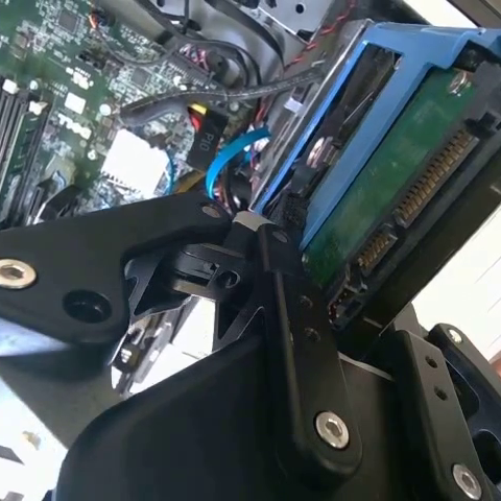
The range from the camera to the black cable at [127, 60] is 305 mm.
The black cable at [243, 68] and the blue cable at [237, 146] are 100 mm apart.
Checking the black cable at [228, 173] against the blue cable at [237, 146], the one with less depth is the blue cable.
